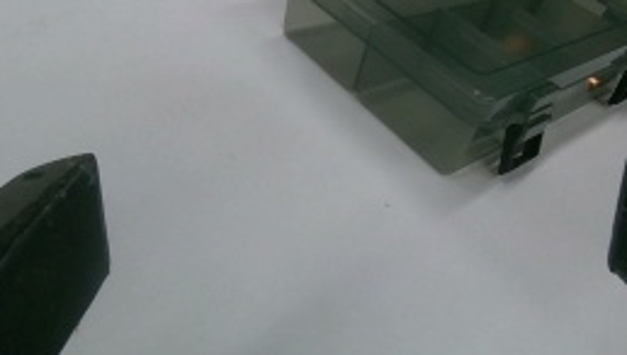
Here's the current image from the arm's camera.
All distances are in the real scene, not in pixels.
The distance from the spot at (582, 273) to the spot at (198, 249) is 15 cm.
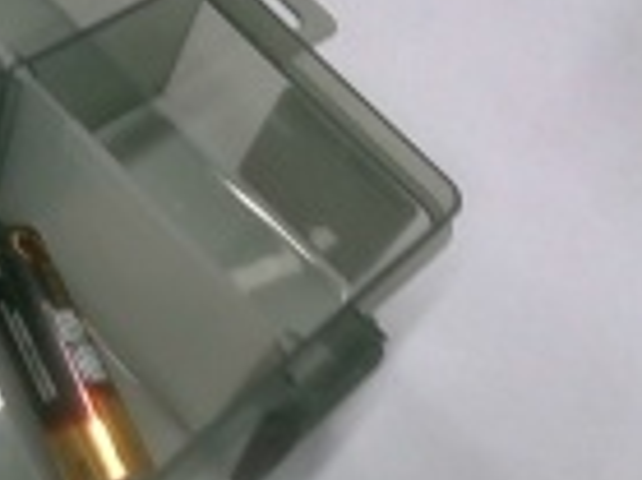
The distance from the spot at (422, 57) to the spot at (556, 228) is 6 cm.
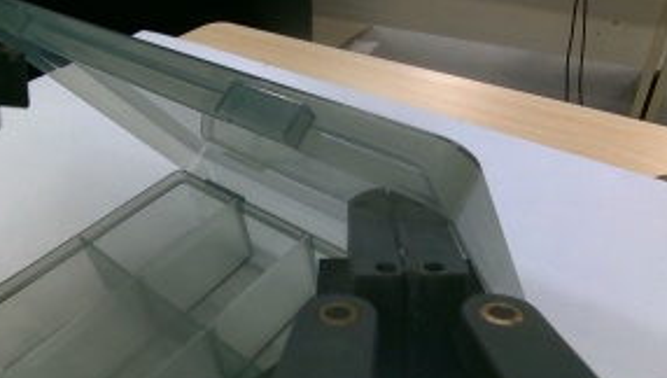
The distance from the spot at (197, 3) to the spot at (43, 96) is 66 cm.
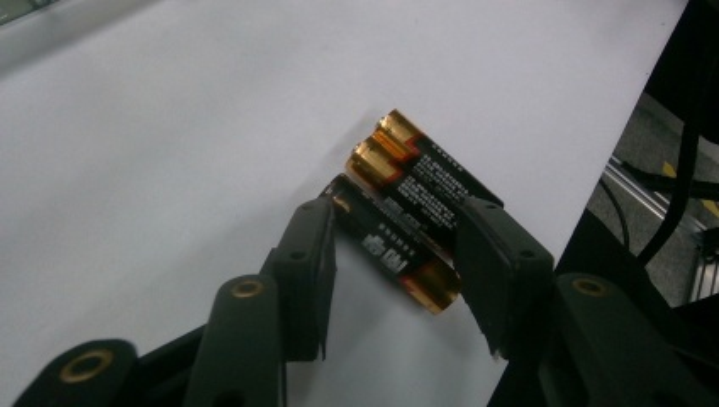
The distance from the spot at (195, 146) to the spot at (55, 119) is 4 cm.
